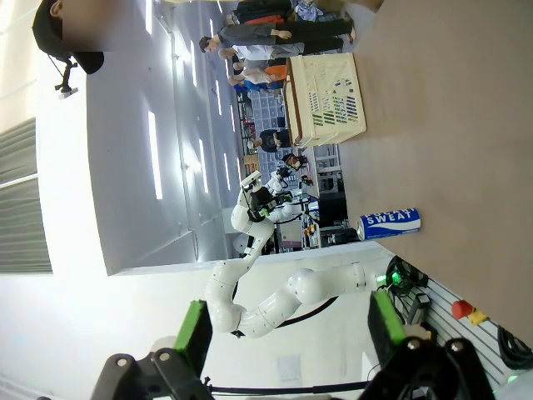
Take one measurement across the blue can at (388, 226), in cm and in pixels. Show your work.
Real size ≈ 4.8 cm
Endpoints: (386, 212), (390, 236)
Size in pixels = √((390 − 386)² + (236 − 212)²) = 24 px
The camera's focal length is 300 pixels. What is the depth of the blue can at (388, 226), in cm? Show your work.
Distance = focal length × real size ÷ size in pixels = 300 × 4.8 ÷ 24 = 60.0 cm
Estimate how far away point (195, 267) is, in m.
2.28
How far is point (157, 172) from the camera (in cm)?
355.2
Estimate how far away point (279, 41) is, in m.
3.04
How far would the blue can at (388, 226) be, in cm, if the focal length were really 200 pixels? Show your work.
Distance = focal length × real size ÷ size in pixels = 200 × 4.8 ÷ 24 = 40.0 cm
